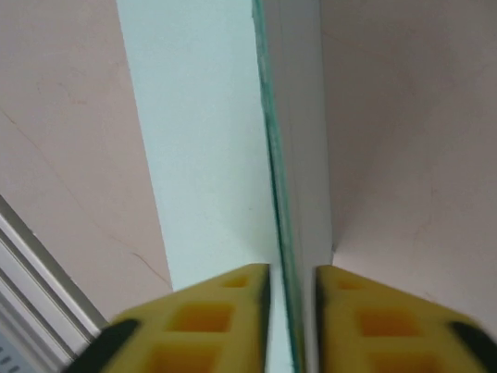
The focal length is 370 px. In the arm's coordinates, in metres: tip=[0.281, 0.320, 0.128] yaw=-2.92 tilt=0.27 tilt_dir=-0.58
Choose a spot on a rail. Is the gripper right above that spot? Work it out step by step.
Rail: at (31, 309)
Where the gripper would land: (328, 167)
Offset right in the image ≈ -0.236 m
Offset up in the image ≈ -0.144 m
Image right, in the arm's axes = (cos(yaw), sin(yaw)) = (cos(-2.92), sin(-2.92)) = (-0.976, -0.220)
Image up, in the arm's axes = (-sin(yaw), cos(yaw)) = (0.220, -0.976)
Move = offset right · image right + offset up · image up = -0.236 · (-0.976, -0.220) + (-0.144) · (0.220, -0.976) = (0.199, 0.192) m
Goal = tip + move = (0.281, 0.320) + (0.199, 0.192) = (0.480, 0.512) m
Distance to move = √(0.199² + 0.192²) = 0.277 m
Lined up (within 0.02 m)? 0.277 ≥ 0.02, so no
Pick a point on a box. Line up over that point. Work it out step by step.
Box: at (197, 114)
Where the gripper would land: (328, 167)
Offset right in the image ≈ -0.025 m
Offset up in the image ≈ 0.042 m
Image right, in the arm's axes = (cos(yaw), sin(yaw)) = (cos(-2.92), sin(-2.92)) = (-0.976, -0.220)
Image up, in the arm's axes = (-sin(yaw), cos(yaw)) = (0.220, -0.976)
Move = offset right · image right + offset up · image up = -0.025 · (-0.976, -0.220) + 0.042 · (0.220, -0.976) = (0.034, -0.035) m
Goal = tip + move = (0.281, 0.320) + (0.034, -0.035) = (0.315, 0.285) m
Distance to move = √(0.034² + (-0.035)²) = 0.049 m
Lined up already (within 0.02 m)? 0.049 ≥ 0.02, so no
